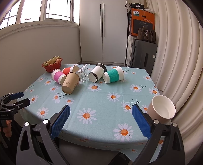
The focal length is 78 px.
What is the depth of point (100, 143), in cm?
18.5
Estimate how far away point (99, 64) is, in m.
0.419
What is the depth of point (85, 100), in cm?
30.2
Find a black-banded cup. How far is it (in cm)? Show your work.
Position in the image: (97, 74)
Endpoints: (90, 81), (104, 65)
Apparent span = √((104 − 90)² + (81 − 65)²) = 21 px
True span ≈ 11.1 cm
Distance from the camera = focal length × true span ÷ apparent span = 78 × 11.1 ÷ 21 = 41.2 cm
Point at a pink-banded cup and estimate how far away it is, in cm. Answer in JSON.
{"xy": [57, 76], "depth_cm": 36.3}
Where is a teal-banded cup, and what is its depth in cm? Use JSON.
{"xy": [113, 75], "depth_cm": 36.7}
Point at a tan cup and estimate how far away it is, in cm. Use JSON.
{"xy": [161, 110], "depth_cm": 20.0}
